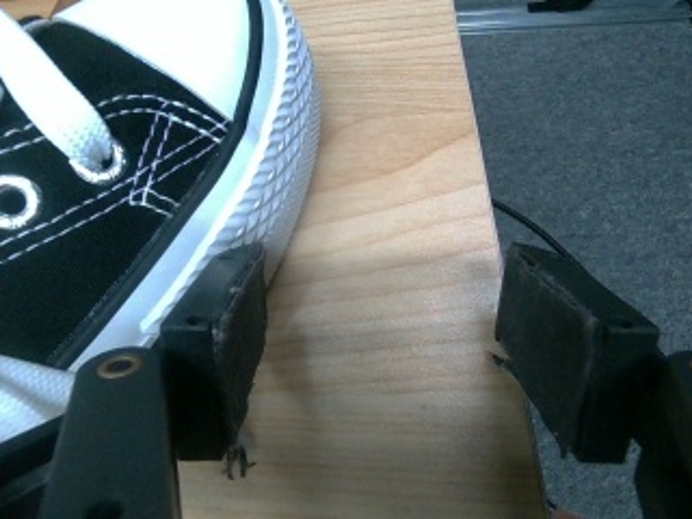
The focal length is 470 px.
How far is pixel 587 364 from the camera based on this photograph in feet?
0.23

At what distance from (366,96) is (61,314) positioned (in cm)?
11.4

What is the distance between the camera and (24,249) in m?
0.09

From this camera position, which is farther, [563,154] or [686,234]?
[563,154]

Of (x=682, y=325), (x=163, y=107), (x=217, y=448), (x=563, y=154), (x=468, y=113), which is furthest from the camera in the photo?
(x=563, y=154)

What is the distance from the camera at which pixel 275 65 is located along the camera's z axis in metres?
0.12

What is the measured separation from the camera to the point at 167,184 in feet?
0.34

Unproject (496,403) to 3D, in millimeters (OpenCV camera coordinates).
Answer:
(35, 33, 109)

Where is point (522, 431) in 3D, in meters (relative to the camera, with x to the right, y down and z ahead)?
(0.039, 0.039, 0.106)

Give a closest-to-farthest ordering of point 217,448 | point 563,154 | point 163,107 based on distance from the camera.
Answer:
1. point 217,448
2. point 163,107
3. point 563,154

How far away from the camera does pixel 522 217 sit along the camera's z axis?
2.617 ft

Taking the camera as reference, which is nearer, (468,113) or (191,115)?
(191,115)

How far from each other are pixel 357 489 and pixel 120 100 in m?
0.10

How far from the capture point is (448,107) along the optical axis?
15.5 cm

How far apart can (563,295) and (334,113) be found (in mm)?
105

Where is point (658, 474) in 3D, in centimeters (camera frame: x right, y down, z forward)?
(4.4, 3.0, 6.6)

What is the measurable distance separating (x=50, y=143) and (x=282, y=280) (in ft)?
0.21

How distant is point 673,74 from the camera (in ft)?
3.07

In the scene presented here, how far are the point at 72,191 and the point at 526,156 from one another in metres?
0.88

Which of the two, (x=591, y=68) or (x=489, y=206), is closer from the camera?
(x=489, y=206)

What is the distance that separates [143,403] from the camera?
0.187 ft

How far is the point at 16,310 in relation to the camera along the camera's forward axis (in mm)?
89

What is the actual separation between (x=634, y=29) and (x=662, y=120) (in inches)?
10.77
